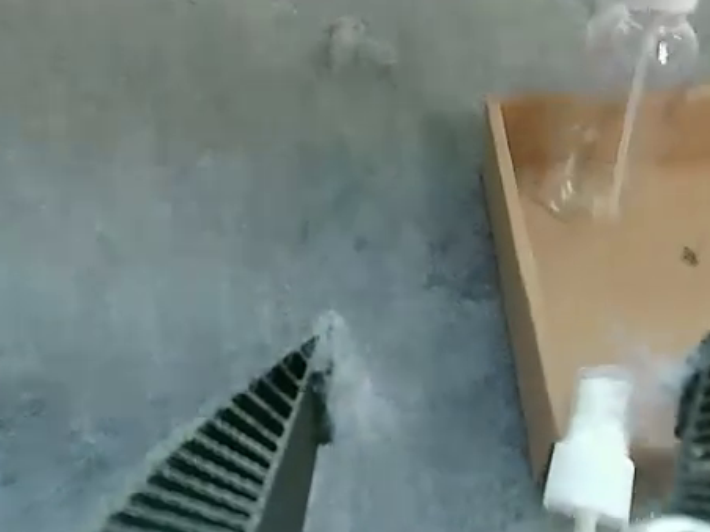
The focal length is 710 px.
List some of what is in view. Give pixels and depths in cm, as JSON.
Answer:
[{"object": "standing bottle", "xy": [640, 68], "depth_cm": 25.5}, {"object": "box", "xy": [512, 240], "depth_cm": 26.4}]

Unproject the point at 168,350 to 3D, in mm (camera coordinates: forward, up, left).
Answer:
(277, -33, 72)

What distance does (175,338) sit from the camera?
0.28m

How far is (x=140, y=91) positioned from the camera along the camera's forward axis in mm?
357

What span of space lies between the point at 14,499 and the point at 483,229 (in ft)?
0.67

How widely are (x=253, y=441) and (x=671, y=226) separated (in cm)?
25.2

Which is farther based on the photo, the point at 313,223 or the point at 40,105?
the point at 40,105

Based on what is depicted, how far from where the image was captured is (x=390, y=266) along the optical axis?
295 mm

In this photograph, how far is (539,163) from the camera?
0.32 metres

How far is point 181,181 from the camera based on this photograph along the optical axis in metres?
0.32

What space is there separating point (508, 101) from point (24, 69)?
0.25 m

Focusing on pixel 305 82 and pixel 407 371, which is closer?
pixel 407 371

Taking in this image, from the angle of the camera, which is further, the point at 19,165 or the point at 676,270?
the point at 19,165

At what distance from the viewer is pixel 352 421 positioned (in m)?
0.26

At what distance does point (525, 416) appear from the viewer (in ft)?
0.84

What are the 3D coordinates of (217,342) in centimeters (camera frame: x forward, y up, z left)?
(27.8, -3.0, 5.3)

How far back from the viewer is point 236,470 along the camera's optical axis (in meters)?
0.10

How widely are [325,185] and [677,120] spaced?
15.8 cm
